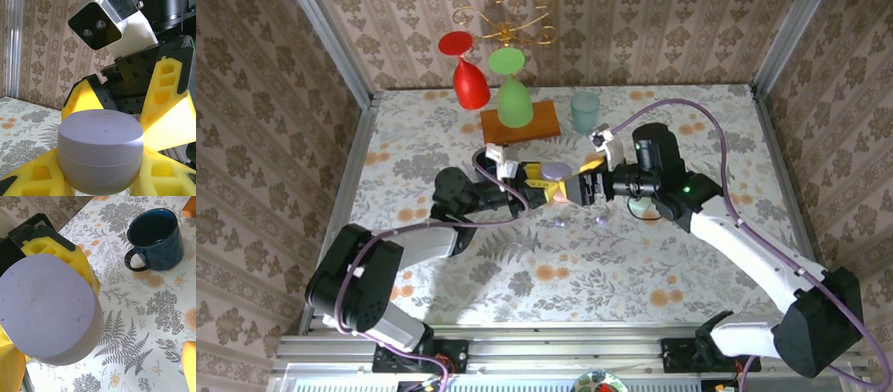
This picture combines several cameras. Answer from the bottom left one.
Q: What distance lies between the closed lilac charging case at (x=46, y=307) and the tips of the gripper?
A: It's 3.4 centimeters.
